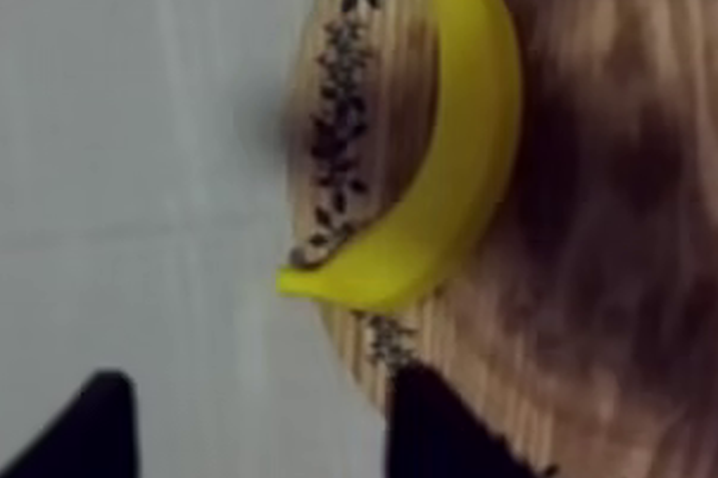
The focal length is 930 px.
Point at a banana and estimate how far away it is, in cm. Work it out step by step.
Location: (400, 255)
Edge pixels: (356, 307), (501, 1)
Span in the image = sqrt((501 - 356)^2 + (307 - 1)^2) = 339 px
Actual span: about 12.4 cm
Depth = focal length * actual span / span in the image = 930 * 12.4 / 339 = 34.0 cm
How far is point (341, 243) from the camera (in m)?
0.371
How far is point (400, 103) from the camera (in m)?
0.354
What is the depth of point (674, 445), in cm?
32.7
